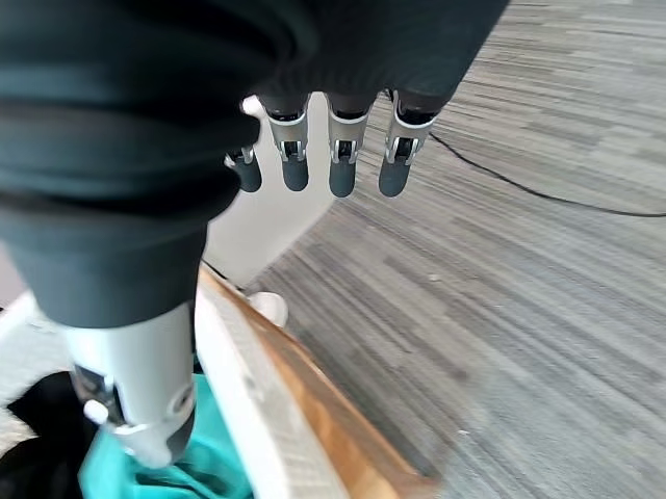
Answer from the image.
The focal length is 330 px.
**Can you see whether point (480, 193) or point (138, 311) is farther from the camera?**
Point (480, 193) is more distant.

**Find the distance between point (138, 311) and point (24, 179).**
It's about 1.1 in.

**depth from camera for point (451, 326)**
About 26.6 in from the camera.

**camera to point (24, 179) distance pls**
It's roughly 1.8 in from the lens.

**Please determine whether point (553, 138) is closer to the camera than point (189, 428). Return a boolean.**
False

